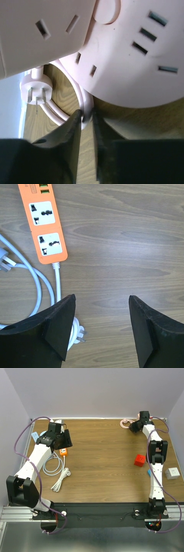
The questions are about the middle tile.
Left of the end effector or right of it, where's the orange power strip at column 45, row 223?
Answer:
Looks like left.
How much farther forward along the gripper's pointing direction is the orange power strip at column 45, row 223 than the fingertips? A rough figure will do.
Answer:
Close to 15 centimetres.
